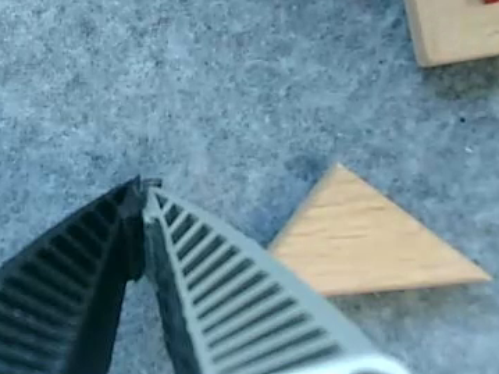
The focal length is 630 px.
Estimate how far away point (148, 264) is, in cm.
11.7
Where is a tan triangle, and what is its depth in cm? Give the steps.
Pixel: (348, 241)
Edge pixels: (356, 292), (412, 218)
Size in pixels = sqrt((412 - 356)**2 + (292 - 218)**2) = 93 px
Real size ~ 1.7 cm
Depth = focal length * real size / size in pixels = 630 * 1.7 / 93 = 11.5 cm
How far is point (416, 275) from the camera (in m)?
0.11
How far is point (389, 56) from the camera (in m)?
0.12
